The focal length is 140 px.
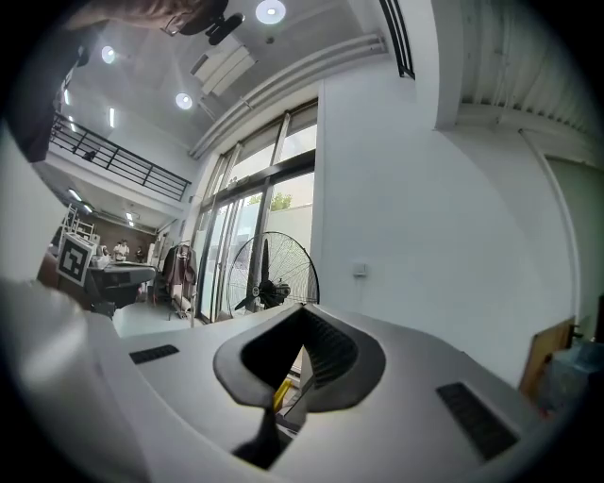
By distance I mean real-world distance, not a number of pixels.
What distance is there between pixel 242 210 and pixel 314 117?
2.240 metres

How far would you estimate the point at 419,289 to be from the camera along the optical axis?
0.716 m

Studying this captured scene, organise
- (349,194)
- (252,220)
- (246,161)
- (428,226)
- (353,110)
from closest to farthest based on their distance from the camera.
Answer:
1. (428,226)
2. (349,194)
3. (353,110)
4. (252,220)
5. (246,161)

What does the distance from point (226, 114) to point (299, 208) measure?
3.756 m

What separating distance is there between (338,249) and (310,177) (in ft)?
3.973

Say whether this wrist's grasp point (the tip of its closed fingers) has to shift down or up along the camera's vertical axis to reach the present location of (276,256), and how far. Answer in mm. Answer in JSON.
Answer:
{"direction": "down", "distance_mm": 85}

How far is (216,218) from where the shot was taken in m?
2.900

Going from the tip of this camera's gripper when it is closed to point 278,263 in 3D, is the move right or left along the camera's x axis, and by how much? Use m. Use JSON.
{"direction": "left", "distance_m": 0.176}

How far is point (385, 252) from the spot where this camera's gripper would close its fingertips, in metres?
0.949

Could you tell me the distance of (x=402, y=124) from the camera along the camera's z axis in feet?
3.288

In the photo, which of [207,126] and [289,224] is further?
[207,126]

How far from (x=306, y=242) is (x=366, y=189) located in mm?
838

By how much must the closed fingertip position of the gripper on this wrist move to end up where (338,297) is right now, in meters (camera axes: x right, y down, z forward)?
(0.240, 0.382, 0.847)

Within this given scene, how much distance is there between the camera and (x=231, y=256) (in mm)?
2232

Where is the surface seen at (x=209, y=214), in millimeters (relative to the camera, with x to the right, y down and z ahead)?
(-2458, -554, 3228)

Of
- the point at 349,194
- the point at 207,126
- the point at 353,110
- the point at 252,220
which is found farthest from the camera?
the point at 207,126

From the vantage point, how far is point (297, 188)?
1.914m

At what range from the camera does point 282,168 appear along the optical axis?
202.3cm

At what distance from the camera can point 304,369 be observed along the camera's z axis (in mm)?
875

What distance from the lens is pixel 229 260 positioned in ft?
7.320

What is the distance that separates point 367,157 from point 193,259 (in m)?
3.469

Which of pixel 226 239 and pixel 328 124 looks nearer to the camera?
pixel 328 124

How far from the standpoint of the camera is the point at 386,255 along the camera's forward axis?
87.5 cm

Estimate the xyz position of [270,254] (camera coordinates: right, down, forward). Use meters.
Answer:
(-0.244, 0.125, 0.976)

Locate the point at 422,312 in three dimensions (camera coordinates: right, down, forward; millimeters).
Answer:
(715, 469, 668)

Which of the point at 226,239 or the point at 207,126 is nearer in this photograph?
the point at 226,239

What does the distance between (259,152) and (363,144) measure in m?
2.478
